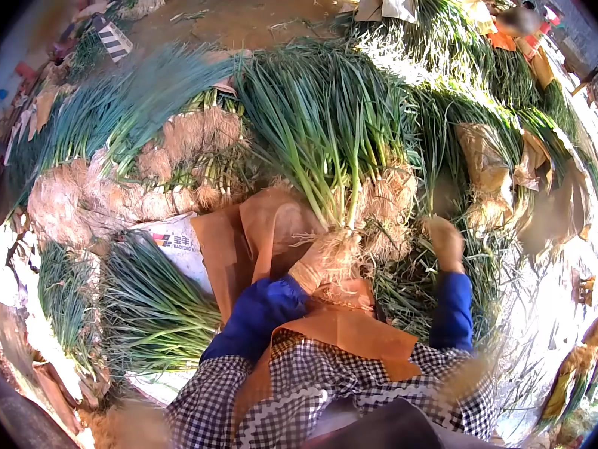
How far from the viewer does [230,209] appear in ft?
1.902

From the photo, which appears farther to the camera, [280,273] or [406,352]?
[280,273]

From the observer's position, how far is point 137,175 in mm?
659

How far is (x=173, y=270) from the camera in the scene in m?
0.770

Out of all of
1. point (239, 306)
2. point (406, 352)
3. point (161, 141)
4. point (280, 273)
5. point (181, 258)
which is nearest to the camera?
point (406, 352)

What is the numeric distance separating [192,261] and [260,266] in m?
0.426

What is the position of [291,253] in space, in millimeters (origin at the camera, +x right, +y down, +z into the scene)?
(-16, 61, 483)

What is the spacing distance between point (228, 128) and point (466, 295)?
780 millimetres

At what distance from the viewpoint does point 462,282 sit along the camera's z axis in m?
0.386

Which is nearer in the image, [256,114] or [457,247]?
[457,247]

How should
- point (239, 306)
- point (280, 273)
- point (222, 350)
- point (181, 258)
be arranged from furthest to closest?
point (181, 258) → point (280, 273) → point (239, 306) → point (222, 350)

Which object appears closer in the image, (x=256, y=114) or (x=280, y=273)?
(x=280, y=273)

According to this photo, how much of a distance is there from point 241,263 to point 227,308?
0.116m

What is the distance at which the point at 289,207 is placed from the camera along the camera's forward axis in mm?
520

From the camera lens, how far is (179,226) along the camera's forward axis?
2.584ft

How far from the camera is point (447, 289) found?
0.394 metres

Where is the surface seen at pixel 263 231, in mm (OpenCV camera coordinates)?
(-78, 15, 497)

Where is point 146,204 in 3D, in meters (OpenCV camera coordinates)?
(-0.528, -0.071, 0.666)

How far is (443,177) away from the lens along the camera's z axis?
85.0 cm

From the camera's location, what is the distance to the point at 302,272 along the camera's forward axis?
1.446 feet

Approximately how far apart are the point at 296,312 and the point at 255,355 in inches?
4.72

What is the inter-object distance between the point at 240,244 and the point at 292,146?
0.291m

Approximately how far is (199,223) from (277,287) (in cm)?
30.1
